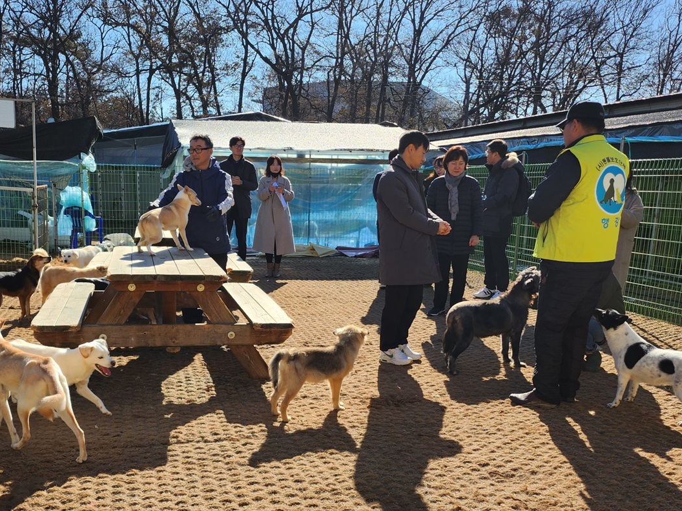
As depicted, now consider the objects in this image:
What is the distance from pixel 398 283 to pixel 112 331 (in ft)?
7.48

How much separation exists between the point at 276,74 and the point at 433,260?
25629 mm

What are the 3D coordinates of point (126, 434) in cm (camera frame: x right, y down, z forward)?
(-134, 112, 363)

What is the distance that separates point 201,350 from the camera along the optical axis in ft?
18.7

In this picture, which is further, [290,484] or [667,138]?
[667,138]

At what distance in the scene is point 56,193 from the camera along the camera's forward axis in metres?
11.9

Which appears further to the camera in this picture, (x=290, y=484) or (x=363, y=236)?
(x=363, y=236)

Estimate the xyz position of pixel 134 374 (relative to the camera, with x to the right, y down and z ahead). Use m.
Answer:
(-1.73, 1.00, 4.87)

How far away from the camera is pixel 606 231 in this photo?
3990 mm

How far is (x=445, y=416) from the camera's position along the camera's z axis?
4.14 m

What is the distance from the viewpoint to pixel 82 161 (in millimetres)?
13269

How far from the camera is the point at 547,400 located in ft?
14.1

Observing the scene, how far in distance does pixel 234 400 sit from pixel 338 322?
2.71m

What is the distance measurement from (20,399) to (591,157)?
383 centimetres

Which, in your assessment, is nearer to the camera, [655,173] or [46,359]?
[46,359]

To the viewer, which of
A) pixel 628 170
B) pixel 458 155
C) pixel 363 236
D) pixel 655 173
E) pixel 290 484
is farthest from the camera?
pixel 363 236

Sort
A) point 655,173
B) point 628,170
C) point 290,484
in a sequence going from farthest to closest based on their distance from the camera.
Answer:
point 655,173 → point 628,170 → point 290,484

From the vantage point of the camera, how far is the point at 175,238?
560cm

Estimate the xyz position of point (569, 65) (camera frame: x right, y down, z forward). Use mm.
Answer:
(11543, -9592, 29635)

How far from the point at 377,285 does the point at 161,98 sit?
22.2m

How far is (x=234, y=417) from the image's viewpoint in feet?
13.1

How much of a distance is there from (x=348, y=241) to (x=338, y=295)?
496 centimetres

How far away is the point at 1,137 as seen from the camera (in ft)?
47.1
